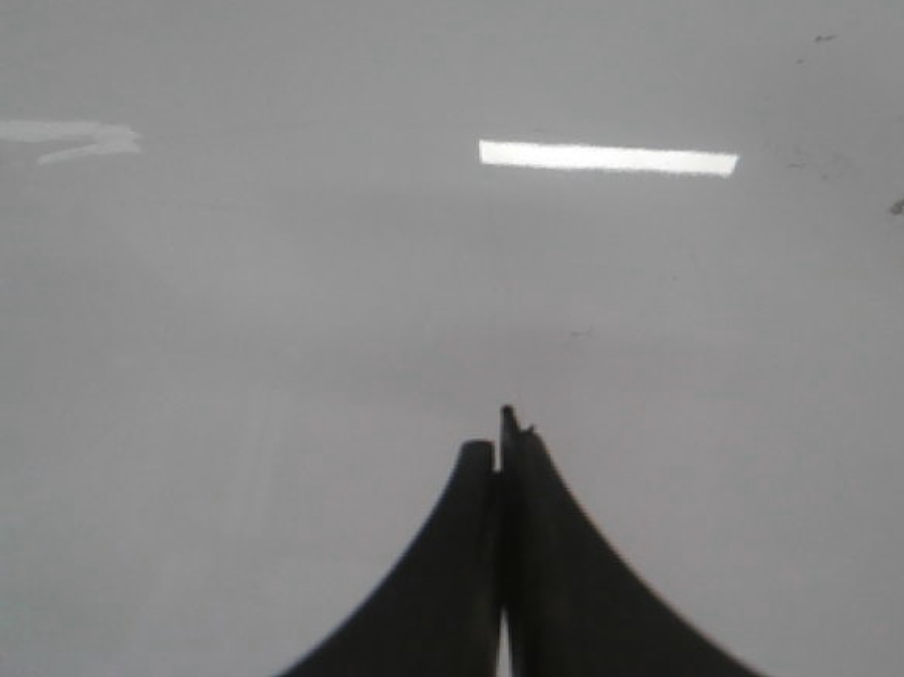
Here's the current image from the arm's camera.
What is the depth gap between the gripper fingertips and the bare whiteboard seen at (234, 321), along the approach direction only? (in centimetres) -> 25.7
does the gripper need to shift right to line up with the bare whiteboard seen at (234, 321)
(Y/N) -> N
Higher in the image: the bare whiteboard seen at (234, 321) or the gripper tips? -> the bare whiteboard seen at (234, 321)
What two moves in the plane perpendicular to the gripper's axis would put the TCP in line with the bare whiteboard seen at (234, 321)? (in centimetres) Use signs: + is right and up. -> [-13.5, -8.1]
